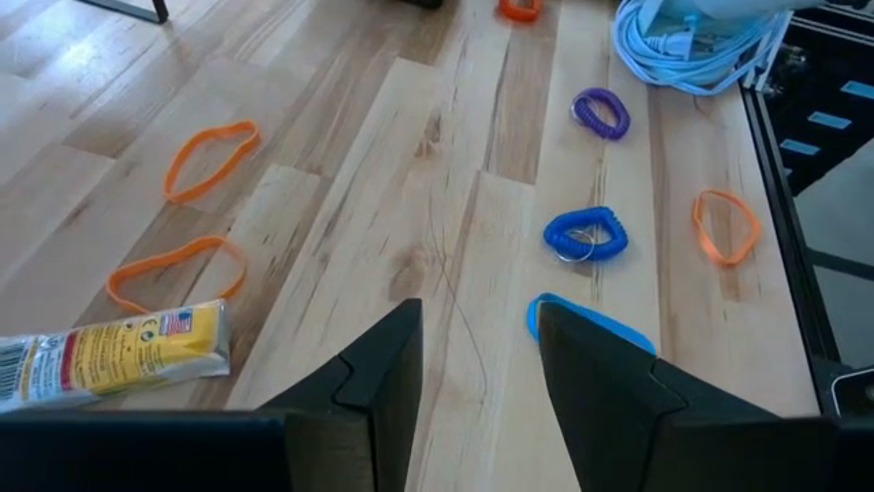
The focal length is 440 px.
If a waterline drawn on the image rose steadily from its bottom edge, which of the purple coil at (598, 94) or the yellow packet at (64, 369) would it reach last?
the purple coil
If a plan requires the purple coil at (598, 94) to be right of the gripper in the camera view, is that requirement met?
yes
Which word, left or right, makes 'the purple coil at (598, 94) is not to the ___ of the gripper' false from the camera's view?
right
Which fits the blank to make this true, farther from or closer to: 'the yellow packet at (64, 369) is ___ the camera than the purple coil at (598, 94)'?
closer to
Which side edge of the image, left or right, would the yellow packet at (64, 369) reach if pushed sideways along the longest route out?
right
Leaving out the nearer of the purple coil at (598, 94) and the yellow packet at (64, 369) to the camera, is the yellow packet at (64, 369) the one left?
no
